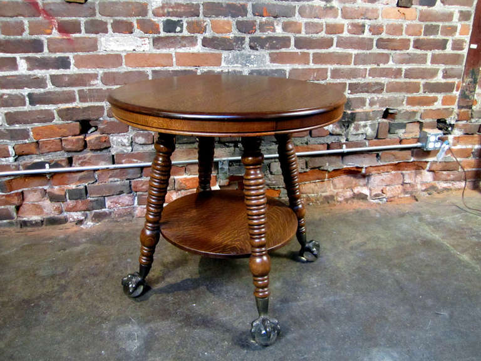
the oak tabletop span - 0.7 m.
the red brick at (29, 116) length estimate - 0.2 m.
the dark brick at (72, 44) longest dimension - 0.2 m.
